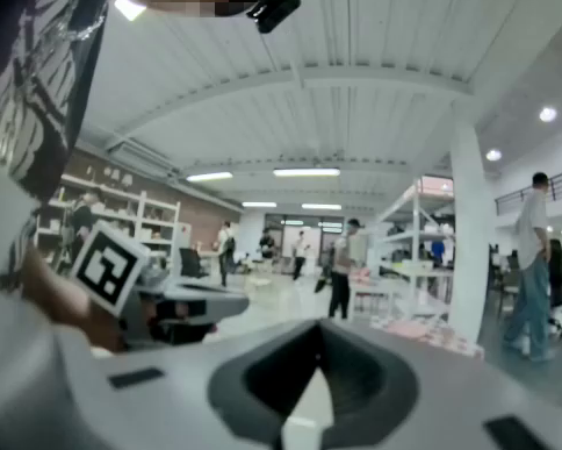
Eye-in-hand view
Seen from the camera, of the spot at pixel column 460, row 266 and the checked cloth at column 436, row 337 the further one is the spot at pixel column 460, row 266.
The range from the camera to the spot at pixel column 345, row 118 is 200 centimetres.
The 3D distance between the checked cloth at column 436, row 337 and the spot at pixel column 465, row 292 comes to 70 centimetres.
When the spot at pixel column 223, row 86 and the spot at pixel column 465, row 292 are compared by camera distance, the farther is the spot at pixel column 223, row 86.
